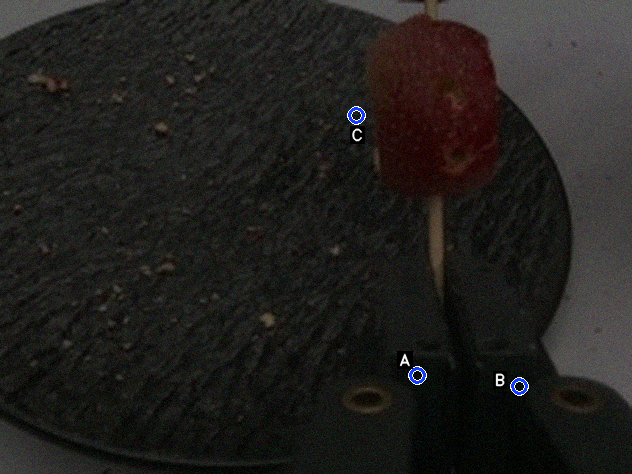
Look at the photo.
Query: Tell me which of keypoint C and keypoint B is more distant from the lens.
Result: That's keypoint C.
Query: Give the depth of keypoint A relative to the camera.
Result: Close to 7.7 centimeters.
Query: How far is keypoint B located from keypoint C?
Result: roughly 17.8 centimeters
